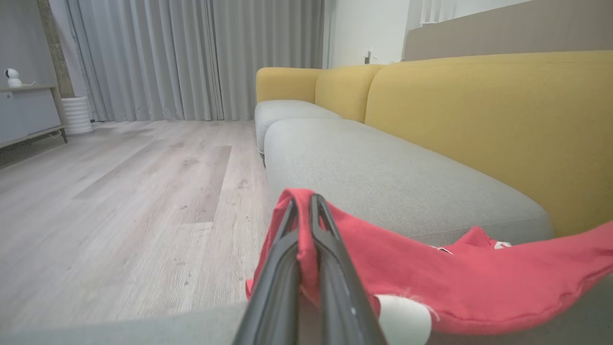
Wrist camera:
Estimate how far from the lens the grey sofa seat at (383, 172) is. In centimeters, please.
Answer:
56.2cm.
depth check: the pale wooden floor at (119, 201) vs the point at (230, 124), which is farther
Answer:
The point at (230, 124).
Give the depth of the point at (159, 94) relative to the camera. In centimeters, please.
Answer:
298.4cm.
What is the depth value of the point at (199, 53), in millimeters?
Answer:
2887mm.
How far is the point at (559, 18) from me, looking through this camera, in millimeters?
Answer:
711mm.
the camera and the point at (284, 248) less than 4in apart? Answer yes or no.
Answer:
Yes.
